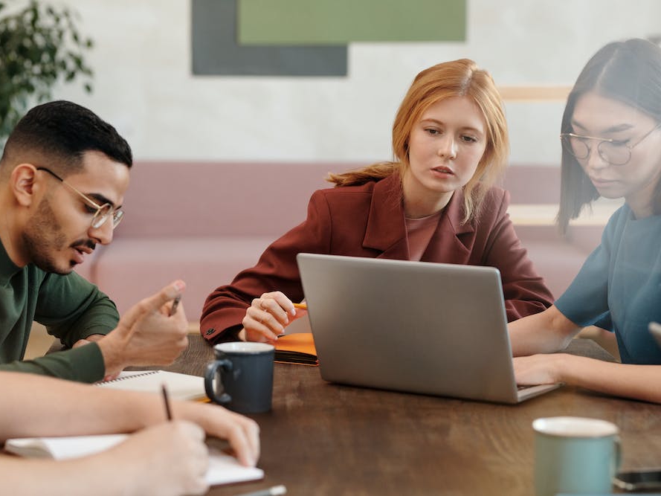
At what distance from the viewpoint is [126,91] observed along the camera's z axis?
444 centimetres

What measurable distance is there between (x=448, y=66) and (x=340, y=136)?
8.79ft

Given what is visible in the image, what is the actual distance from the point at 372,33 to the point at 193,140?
1.02 metres

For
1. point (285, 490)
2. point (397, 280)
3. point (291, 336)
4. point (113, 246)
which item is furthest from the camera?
point (113, 246)

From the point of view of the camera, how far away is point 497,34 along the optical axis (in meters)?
4.49

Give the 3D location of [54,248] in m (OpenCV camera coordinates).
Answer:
(-0.43, 0.00, 1.40)

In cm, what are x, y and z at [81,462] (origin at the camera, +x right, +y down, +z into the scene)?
(-24, 20, 85)

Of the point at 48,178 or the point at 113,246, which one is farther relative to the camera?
the point at 113,246

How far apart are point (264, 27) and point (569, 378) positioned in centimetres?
338

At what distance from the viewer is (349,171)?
2061 millimetres

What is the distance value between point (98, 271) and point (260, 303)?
2.12m

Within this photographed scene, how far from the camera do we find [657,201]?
1513 millimetres

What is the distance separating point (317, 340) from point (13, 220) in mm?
516

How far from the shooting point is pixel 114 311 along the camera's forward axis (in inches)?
67.1

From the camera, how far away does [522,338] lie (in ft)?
5.20

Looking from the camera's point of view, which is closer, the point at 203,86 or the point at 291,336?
the point at 291,336

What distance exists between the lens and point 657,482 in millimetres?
929

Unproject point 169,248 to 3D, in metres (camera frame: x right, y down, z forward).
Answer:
(-0.68, 0.00, 3.79)

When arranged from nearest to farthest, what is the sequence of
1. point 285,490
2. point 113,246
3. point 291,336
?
point 285,490 → point 291,336 → point 113,246

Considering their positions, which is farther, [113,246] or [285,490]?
[113,246]

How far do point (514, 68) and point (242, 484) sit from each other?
12.8 feet

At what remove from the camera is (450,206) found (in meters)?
1.93

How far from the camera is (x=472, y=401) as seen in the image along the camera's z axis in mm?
1245
